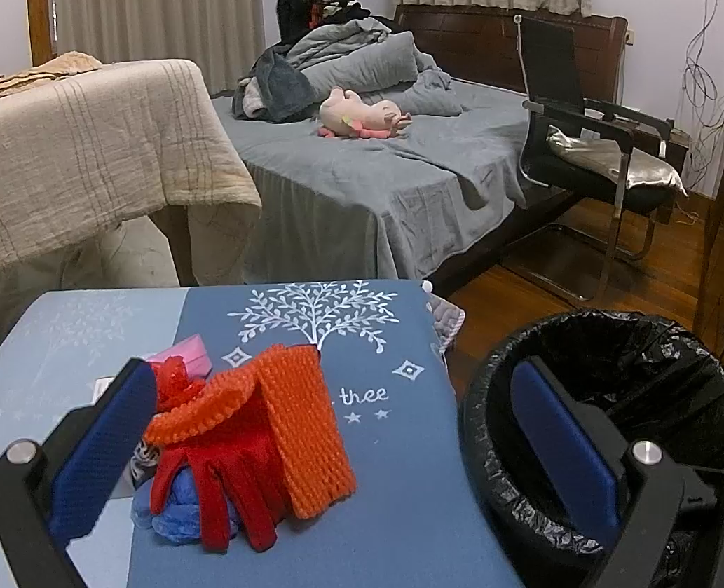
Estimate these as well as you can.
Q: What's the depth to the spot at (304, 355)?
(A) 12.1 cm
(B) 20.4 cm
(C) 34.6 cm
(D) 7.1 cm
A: (C) 34.6 cm
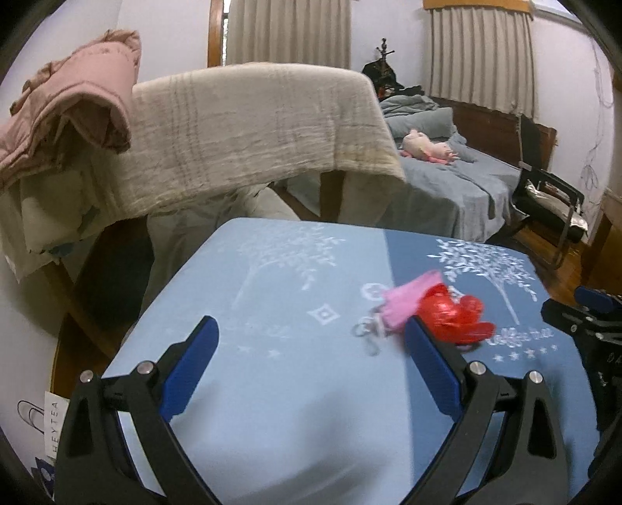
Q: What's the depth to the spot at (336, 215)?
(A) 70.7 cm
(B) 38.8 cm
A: (A) 70.7 cm
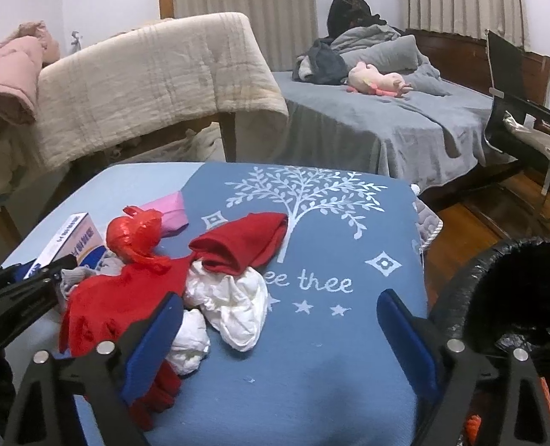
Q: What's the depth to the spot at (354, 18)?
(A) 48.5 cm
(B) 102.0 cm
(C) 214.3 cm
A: (C) 214.3 cm
